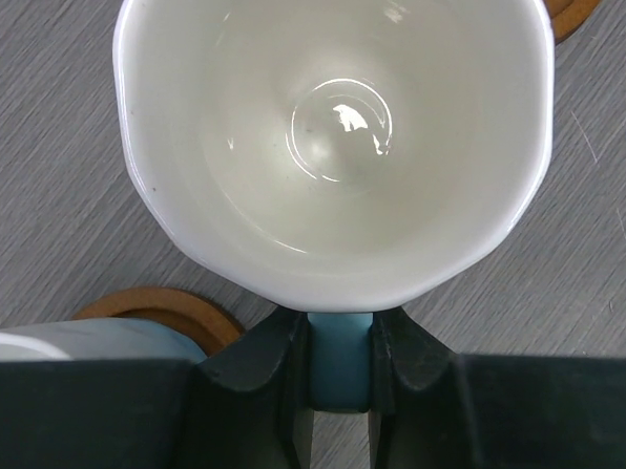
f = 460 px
Depth of the surface at [214, 210] from the viewer? I need it in centimeters. Answer in a sentence.
Answer: Measured from the camera, the surface at [214, 210] is 10.1 cm away.
distance from camera to the surface at [124, 54]? I need it in centimeters. Answer in a sentence.
Answer: The distance between the lens and the surface at [124, 54] is 9.1 cm.
The surface at [311, 274] is how far from the camera? I need it in centimeters. Answer in a sentence.
Answer: The estimated depth of the surface at [311, 274] from the camera is 10.0 cm.
Figure out whether the surface at [24, 346] or the surface at [384, 268] is nearer the camera. Answer in a sentence.
Answer: The surface at [384, 268] and the surface at [24, 346] differ in depth, and the closer of them is the surface at [384, 268].
Depth of the surface at [166, 196] from the viewer? I need it in centimeters. Answer in a sentence.
Answer: The estimated depth of the surface at [166, 196] from the camera is 9.4 cm.
Roughly how far is the surface at [214, 210] from the surface at [384, 268] in the actual scene? I need it in centimeters. Answer in a sentence.
Answer: The straight-line distance between the surface at [214, 210] and the surface at [384, 268] is 3.9 cm.
